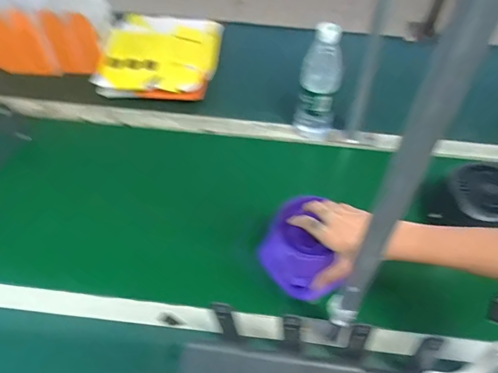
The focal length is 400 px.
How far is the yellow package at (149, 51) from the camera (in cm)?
95.2
